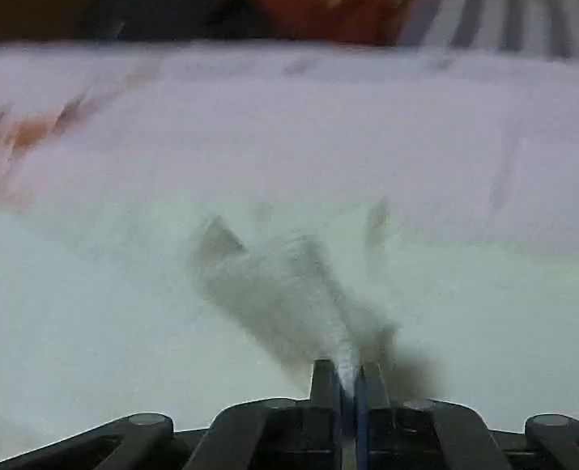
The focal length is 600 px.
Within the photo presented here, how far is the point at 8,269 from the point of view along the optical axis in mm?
272

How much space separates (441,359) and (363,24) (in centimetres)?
92.8

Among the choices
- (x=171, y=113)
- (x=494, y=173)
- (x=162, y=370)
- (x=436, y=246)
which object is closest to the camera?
(x=162, y=370)

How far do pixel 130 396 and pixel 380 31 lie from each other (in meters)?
0.97

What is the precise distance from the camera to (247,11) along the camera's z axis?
1.04 metres

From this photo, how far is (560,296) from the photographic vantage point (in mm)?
211

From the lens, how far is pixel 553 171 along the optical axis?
0.901ft

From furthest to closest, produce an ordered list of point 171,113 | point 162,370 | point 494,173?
point 171,113 > point 494,173 > point 162,370

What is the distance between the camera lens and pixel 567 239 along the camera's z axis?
23.5 cm

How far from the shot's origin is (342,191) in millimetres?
284

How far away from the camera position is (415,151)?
30.3cm

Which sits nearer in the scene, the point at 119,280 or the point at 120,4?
the point at 119,280

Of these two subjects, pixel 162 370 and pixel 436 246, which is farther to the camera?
pixel 436 246

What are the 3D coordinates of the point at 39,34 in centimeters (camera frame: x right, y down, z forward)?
(-95.4, -74.7, 203.6)

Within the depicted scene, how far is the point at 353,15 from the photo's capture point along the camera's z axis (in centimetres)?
102.5

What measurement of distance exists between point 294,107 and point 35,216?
16.4 cm

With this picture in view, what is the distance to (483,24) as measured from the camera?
1.17 meters

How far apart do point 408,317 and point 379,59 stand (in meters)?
0.24

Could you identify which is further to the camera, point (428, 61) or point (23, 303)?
point (428, 61)

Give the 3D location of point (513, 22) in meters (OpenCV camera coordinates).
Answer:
(0.474, -0.458, 1.164)

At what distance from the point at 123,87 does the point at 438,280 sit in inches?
11.23

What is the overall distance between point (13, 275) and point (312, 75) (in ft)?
0.75

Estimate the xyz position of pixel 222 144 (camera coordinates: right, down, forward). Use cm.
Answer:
(-3.8, -5.1, 33.4)
